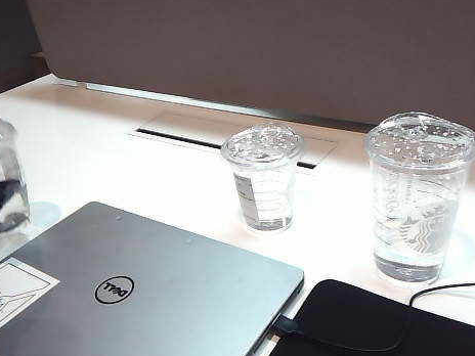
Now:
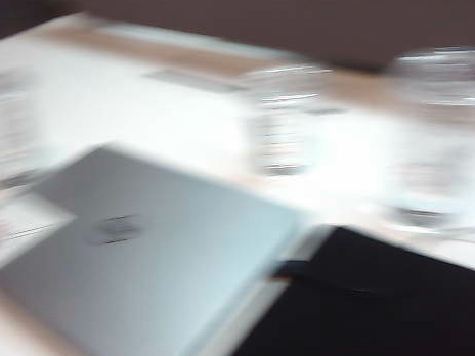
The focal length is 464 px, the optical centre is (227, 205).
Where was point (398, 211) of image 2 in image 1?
[384, 264]
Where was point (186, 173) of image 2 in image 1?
[178, 230]
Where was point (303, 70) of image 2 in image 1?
[287, 132]
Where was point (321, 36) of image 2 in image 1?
[301, 96]
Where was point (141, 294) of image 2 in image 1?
[137, 354]
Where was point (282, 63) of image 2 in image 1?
[264, 123]
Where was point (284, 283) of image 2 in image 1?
[273, 342]
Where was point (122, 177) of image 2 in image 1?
[114, 235]
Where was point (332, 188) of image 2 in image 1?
[318, 242]
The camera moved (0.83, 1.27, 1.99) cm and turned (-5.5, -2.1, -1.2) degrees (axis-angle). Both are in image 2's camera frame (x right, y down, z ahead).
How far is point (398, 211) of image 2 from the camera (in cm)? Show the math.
In image 1: (384, 264)
Lens distortion: small
Without the rotation = (384, 264) rotated by (5.5, 2.1, 1.2) degrees = (401, 223)
Parallax in y = 223 - 211 = 12 px
Pixels from centre = 223 - 205 = 18 px
Depth = (focal length · move down - pixels from centre · move ahead) / parallax = (464 · 1.27 - 18 · 1.99) / 12 = (589.28 - 35.82) / 12 = 553.46 / 12 = 46.1 cm
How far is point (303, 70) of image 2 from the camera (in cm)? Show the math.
In image 1: (287, 132)
Lens distortion: small
Without the rotation = (287, 132) rotated by (5.5, 2.1, 1.2) degrees = (308, 86)
Parallax in y = 86 - 70 = 16 px
Pixels from centre = 86 - 205 = -119 px
Depth = (focal length · move down - pixels from centre · move ahead) / parallax = (464 · 1.27 - (-119) · 1.99) / 16 = (589.28 - (-236.81)) / 16 = 826.09 / 16 = 51.6 cm
